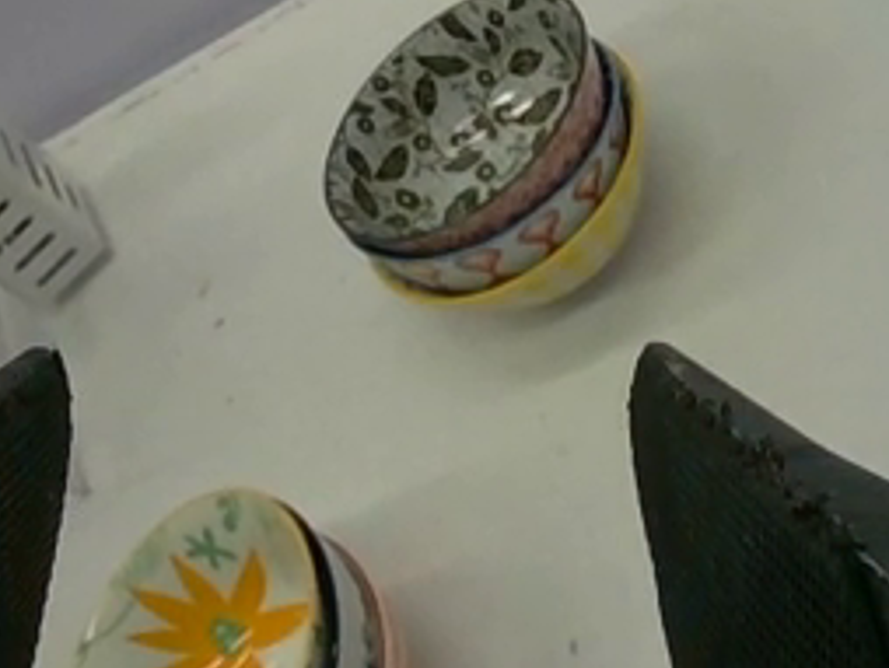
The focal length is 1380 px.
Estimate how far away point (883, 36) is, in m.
0.509
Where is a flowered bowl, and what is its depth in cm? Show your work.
Location: (449, 127)
Opposite edges: (350, 237), (575, 12)
Apparent span = √((575 − 350)² + (237 − 12)²) = 318 px
Actual span ≈ 11.5 cm
Depth = focal length × actual span / apparent span = 1380 × 11.5 / 318 = 49.9 cm
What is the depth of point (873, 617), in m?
0.081
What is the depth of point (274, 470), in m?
0.568
